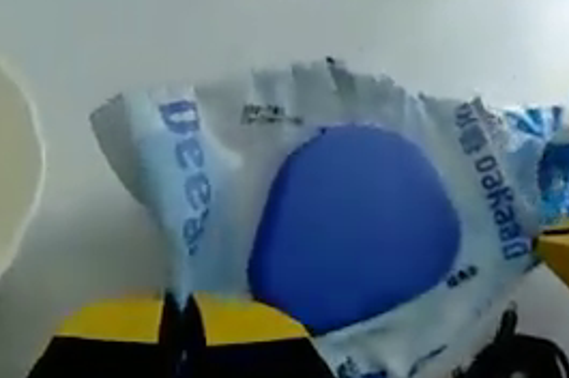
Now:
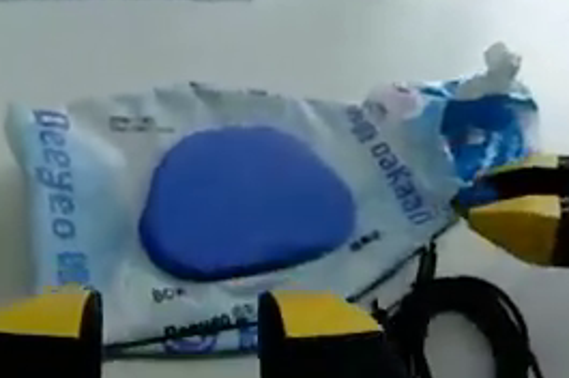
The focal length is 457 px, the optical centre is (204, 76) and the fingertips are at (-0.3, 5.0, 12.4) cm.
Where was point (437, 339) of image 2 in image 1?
out of view
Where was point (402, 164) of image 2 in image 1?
[506, 184]
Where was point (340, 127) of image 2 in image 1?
[450, 134]
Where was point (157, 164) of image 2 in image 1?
[279, 168]
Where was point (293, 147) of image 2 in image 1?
[412, 156]
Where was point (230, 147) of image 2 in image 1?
[355, 151]
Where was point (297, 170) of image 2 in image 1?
[412, 186]
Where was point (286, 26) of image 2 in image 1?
[377, 19]
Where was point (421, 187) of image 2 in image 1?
[521, 213]
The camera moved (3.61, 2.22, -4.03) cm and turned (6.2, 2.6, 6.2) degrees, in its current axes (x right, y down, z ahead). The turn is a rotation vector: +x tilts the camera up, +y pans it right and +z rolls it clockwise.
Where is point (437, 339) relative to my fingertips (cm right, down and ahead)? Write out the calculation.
Match in image 1: out of view, so can't triangulate
Depth by eye ≈ 17.3 cm
Right of the camera ≈ 11.3 cm
Down from the camera ≈ 12.8 cm
Offset = (right, down, depth) − fingertips = (11.3, 12.8, 17.3) − (-0.3, 5.0, 12.4) = (11.6, 7.8, 4.9) cm
Is that point where the fingertips would close? no
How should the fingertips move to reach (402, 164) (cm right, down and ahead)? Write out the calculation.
Match in image 1: (506, 184)
Lens distortion: too large to triangulate
Depth by eye ≈ 24.3 cm
Right of the camera ≈ 11.4 cm
Down from the camera ≈ 5.1 cm
Offset = (right, down, depth) − fingertips = (11.4, 5.1, 24.3) − (-0.3, 5.0, 12.4) = (11.7, 0.1, 11.9) cm
Is that point where the fingertips would close? no
